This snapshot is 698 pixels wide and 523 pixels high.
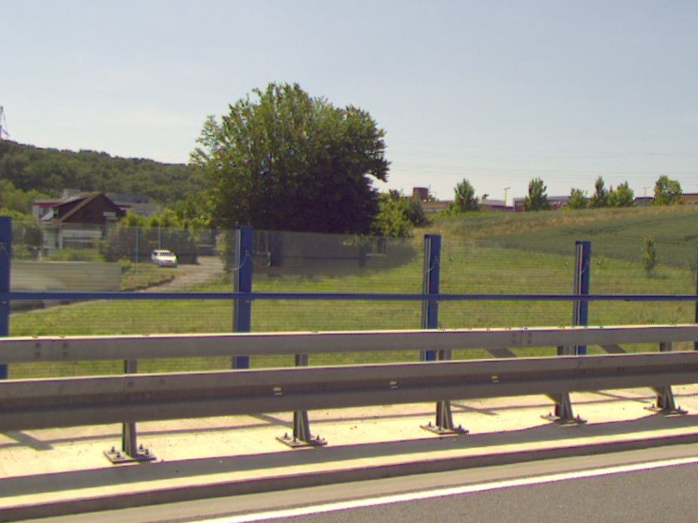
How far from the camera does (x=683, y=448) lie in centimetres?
734

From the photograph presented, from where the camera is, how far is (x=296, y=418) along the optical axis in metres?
6.93

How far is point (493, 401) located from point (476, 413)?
0.67m

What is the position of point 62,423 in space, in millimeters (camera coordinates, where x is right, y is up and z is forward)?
(-2137, -1159, 6912)

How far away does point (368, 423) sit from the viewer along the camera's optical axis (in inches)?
296

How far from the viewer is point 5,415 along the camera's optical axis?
572 centimetres

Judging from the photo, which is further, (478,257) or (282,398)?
(478,257)

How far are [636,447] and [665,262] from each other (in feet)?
209

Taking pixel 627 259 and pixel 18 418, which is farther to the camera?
pixel 627 259

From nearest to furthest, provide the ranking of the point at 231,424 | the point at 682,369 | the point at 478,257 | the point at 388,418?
the point at 231,424 < the point at 388,418 < the point at 682,369 < the point at 478,257

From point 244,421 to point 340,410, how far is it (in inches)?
36.8

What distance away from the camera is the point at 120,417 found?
20.8 feet

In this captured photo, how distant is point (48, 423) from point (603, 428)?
4.41 m

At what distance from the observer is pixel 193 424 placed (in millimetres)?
7194

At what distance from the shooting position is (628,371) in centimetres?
840

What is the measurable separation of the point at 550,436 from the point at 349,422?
5.29 feet

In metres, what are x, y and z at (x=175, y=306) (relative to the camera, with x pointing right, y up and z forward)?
(-12.27, -3.12, 65.83)

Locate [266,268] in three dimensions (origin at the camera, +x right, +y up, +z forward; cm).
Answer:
(-705, -58, 7949)

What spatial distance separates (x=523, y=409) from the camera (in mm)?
8334

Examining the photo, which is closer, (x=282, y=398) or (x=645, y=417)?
(x=282, y=398)

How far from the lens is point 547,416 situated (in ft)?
26.4

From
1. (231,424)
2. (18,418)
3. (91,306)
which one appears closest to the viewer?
(18,418)

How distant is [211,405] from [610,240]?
7409cm
